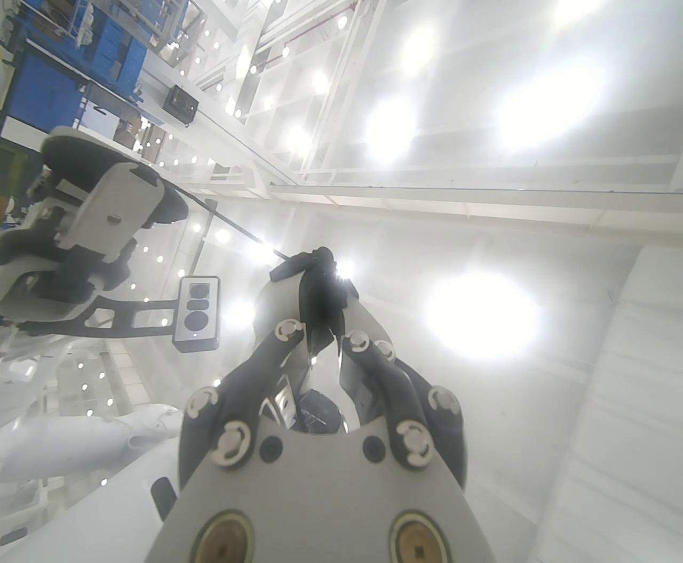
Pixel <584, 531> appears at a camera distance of 49.1 inches.
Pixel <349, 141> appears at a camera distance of 135.8 inches.
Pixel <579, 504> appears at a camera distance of 50.8 inches.
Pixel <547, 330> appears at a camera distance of 73.0 inches.
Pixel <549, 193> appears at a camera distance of 62.8 inches.
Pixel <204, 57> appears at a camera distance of 206.6 inches.
